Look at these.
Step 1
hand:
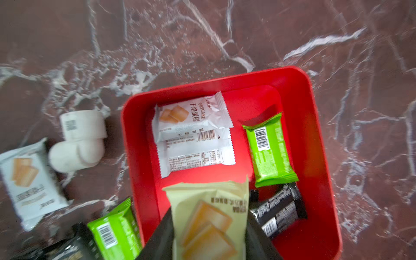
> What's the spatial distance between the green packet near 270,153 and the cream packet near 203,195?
Around 13.0 cm
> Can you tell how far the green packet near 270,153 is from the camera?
Around 18.1 cm
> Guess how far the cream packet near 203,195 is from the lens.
Around 7.9 cm
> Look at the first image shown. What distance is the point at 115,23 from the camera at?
Around 19.3 cm
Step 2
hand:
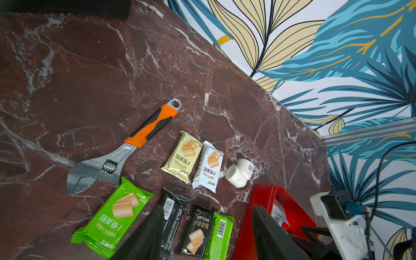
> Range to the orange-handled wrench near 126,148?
Around 21.9 cm
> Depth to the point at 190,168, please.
Around 26.5 cm
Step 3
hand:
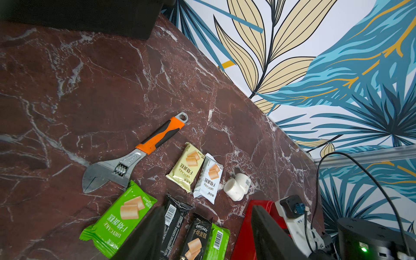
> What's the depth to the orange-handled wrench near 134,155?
Around 23.5 cm
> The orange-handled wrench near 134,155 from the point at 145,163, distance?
Around 2.5 cm
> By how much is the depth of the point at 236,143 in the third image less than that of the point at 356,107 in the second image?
12.5 cm
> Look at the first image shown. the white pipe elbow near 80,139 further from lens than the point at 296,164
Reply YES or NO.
NO
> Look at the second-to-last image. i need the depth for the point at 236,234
Around 30.1 cm
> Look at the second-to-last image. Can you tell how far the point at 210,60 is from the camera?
Around 38.5 cm
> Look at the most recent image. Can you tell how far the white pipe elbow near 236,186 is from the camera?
Around 31.8 cm
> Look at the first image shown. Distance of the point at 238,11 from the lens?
Around 20.2 cm
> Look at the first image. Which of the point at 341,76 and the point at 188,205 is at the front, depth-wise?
The point at 188,205
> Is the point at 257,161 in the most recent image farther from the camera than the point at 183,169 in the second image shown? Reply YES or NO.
YES
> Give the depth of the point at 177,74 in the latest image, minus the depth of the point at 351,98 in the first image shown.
14.1 cm
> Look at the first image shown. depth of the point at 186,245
Around 7.4 cm
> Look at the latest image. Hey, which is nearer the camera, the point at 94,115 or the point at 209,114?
The point at 94,115
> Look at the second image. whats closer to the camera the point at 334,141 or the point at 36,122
The point at 36,122
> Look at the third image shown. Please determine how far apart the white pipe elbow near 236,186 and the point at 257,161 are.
Around 15.3 cm
